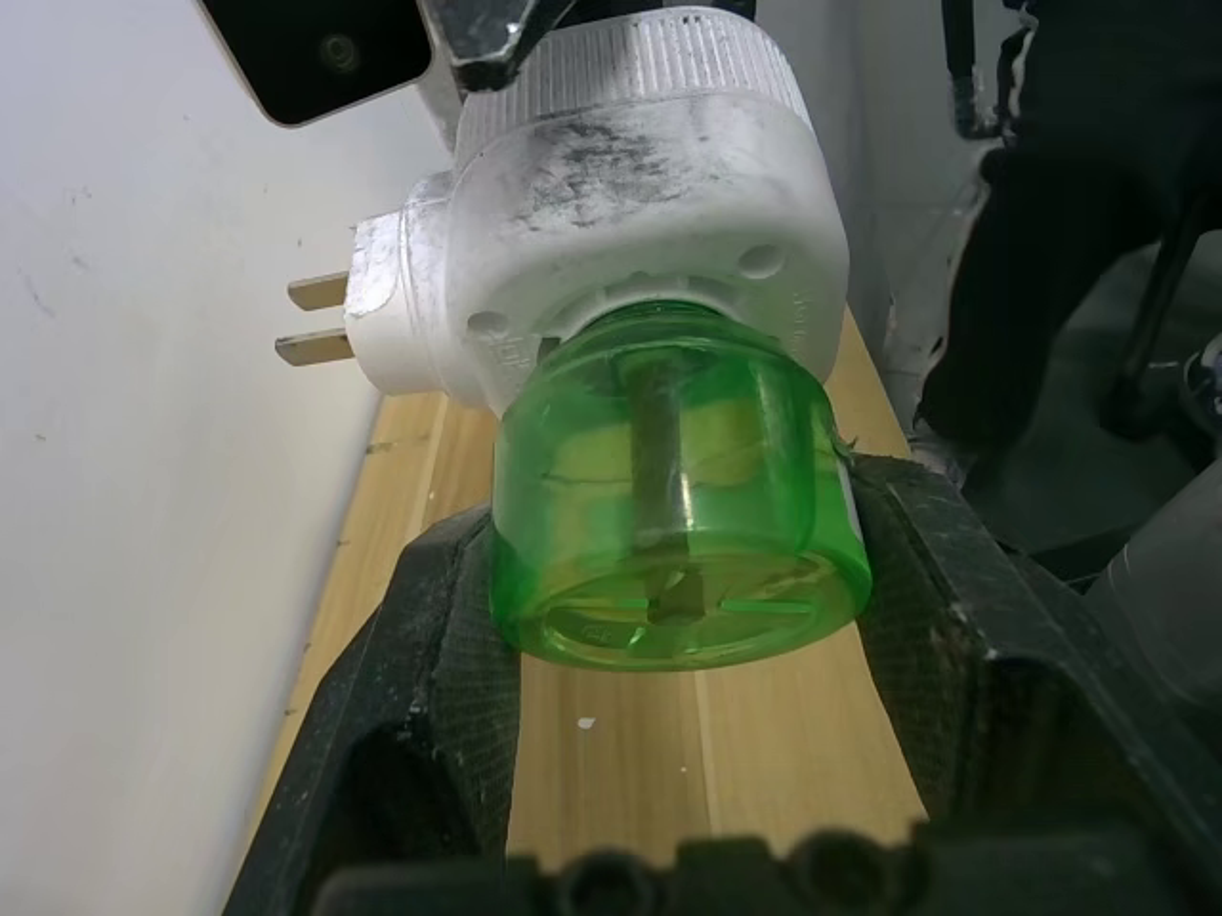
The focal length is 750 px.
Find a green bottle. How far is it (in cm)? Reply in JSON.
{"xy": [676, 516], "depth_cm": 7.0}
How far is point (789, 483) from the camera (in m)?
0.074
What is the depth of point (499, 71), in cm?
6.7
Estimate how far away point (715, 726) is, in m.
0.248
